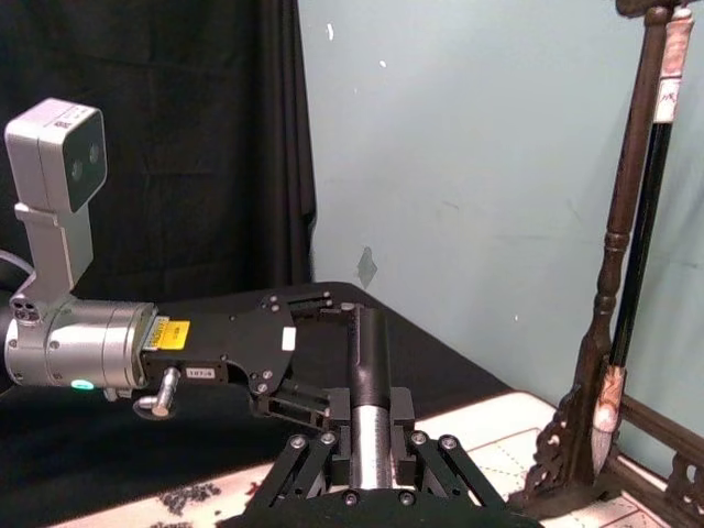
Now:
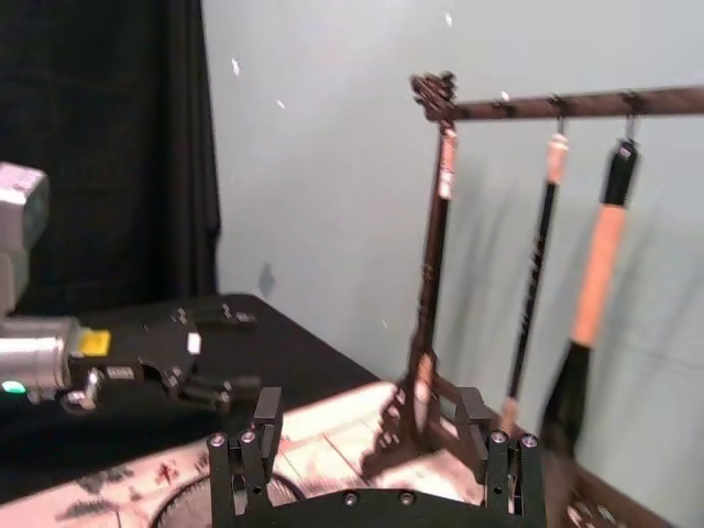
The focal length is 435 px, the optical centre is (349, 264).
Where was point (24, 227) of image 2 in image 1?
[69, 177]
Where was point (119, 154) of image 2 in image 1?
[213, 137]
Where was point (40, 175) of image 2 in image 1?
[92, 110]
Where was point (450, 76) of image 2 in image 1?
out of view
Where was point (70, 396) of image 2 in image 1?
[142, 399]
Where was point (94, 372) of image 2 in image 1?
[170, 370]
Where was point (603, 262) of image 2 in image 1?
out of view
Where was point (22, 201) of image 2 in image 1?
[61, 141]
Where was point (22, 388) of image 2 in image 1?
[90, 385]
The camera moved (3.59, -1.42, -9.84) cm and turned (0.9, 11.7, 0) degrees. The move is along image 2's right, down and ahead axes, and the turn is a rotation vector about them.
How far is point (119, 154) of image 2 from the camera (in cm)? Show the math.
In image 1: (213, 137)
Lens distortion: small
With the camera's turn undone = (213, 137) rotated by (-0.9, -11.7, 0) degrees = (108, 133)
Disparity in y = 133 − 154 = -21 px
Pixels from centre = 133 − 264 = -131 px
Depth = (focal length × move down − pixels from centre × move ahead) / disparity = (435 × (-1.42) − (-131) × (-9.84)) / (-21) = (-617.7 − 1289.04) / (-21) = -1906.74 / (-21) = 90.8 cm
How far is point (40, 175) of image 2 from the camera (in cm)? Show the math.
In image 1: (92, 110)
Lens distortion: small
With the camera's turn undone = (92, 110) rotated by (-0.9, -11.7, 0) degrees = (-44, 93)
Disparity in x = -44 − 40 = -84 px
Pixels from centre = -44 − 349 = -393 px
Depth = (focal length × move right − pixels from centre × move ahead) / disparity = (435 × 3.59 − (-393) × (-9.84)) / (-84) = (1561.65 − 3867.12) / (-84) = -2305.47 / (-84) = 27.4 cm
